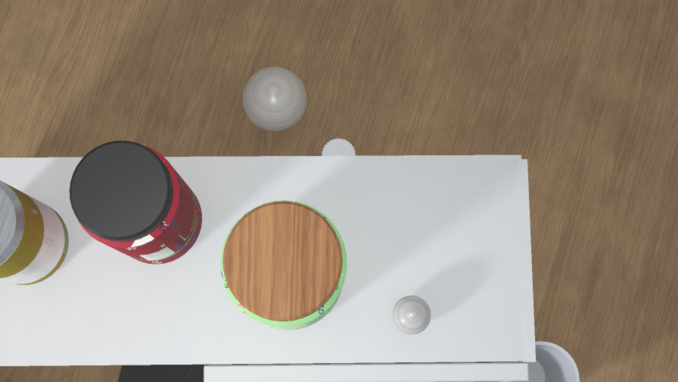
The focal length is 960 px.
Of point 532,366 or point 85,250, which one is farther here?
point 532,366

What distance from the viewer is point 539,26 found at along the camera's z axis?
1.05 meters

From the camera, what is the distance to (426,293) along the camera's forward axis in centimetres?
75.1

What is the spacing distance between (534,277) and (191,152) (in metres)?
0.39

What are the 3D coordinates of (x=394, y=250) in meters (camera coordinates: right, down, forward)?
(0.044, 0.047, 0.756)

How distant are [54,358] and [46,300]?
45 mm

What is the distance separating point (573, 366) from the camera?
2.967 feet

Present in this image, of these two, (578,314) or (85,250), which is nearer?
(85,250)

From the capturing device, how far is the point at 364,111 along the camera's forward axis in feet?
3.38

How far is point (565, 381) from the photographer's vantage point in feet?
3.04

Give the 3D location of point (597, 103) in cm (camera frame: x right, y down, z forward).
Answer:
(28.0, -9.5, 103.6)

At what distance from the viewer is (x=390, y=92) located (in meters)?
1.03

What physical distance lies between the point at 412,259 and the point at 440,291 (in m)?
0.03

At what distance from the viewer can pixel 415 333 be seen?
0.72 m

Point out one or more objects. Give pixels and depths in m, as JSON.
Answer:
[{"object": "jar", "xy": [284, 264], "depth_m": 0.625}, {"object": "ball", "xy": [274, 98], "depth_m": 0.963}]

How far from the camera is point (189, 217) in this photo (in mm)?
685

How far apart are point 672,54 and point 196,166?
0.57m

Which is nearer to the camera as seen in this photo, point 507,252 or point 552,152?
point 507,252
